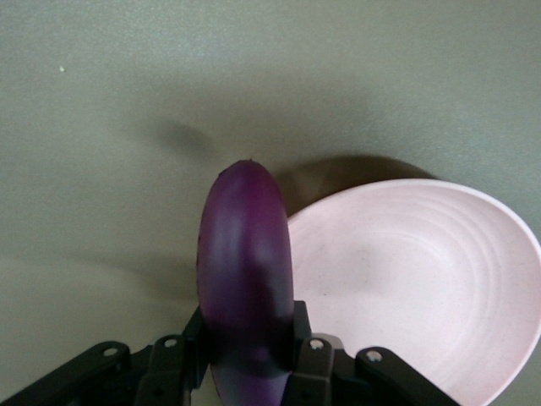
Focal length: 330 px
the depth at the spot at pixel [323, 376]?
About 0.092 m.
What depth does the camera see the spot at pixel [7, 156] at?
About 0.157 m.
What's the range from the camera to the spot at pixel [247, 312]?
About 0.116 m.
